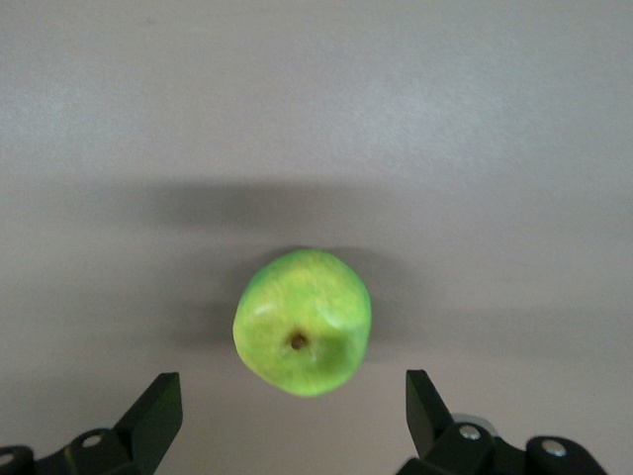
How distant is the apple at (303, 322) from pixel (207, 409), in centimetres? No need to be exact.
15cm.
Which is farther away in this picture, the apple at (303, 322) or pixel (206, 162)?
Pixel (206, 162).
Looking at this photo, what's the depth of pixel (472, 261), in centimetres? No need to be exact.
25cm.
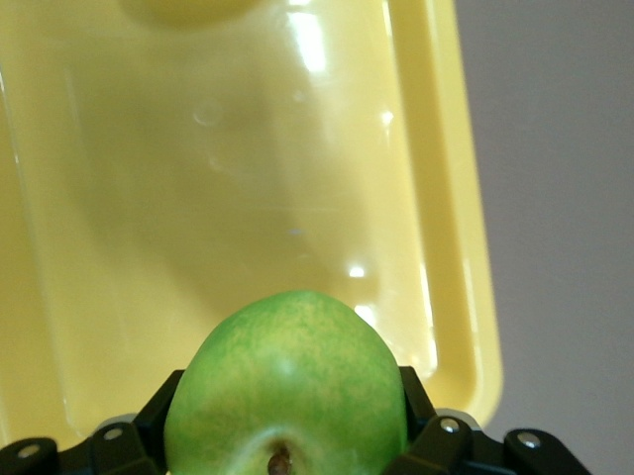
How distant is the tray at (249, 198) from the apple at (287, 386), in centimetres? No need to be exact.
13cm.
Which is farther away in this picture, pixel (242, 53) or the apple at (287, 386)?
Pixel (242, 53).
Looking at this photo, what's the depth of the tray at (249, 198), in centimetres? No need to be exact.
21cm.
